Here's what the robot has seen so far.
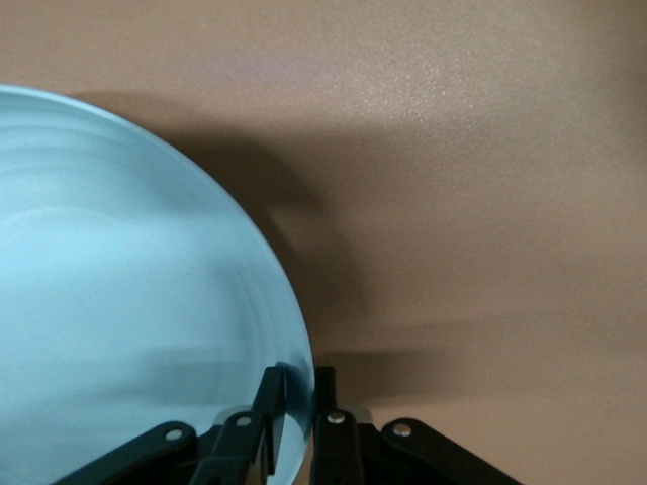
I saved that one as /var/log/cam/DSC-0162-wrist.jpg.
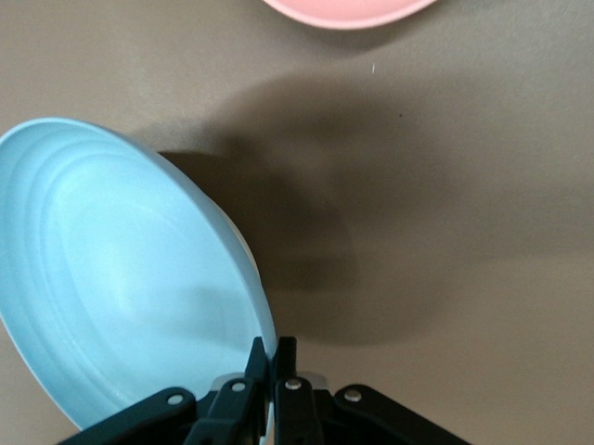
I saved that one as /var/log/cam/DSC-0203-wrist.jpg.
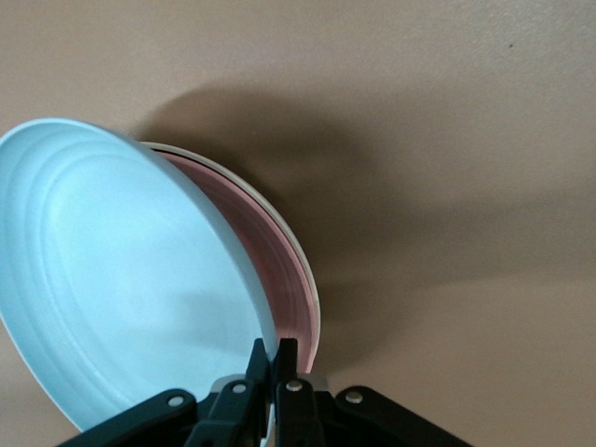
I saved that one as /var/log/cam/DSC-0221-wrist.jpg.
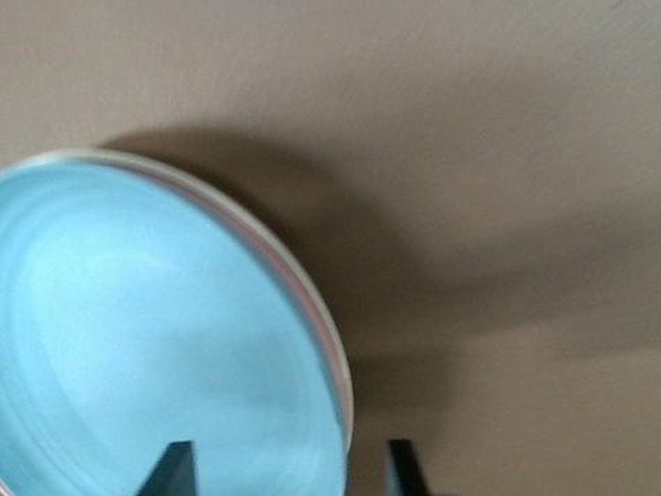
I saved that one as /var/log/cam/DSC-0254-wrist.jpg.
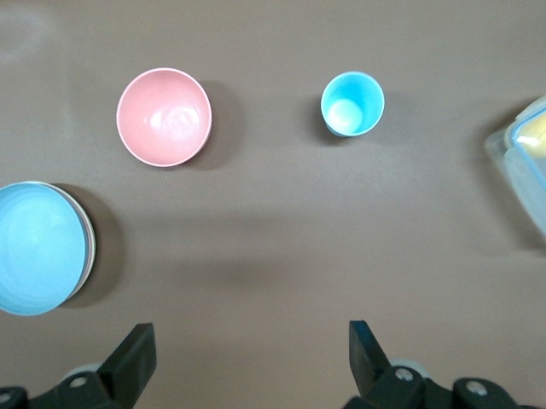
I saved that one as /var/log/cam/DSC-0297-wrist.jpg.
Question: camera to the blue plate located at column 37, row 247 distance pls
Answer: That's 511 mm.

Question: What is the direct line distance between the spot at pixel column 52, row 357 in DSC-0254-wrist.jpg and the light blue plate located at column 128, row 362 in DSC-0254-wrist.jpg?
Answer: 42 mm

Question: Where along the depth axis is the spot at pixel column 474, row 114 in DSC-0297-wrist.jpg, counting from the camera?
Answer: Around 472 mm.

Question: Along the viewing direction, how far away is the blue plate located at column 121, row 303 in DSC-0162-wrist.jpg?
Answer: 153 mm.

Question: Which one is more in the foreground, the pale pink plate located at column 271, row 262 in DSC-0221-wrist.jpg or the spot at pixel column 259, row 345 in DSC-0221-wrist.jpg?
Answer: The spot at pixel column 259, row 345 in DSC-0221-wrist.jpg is in front.

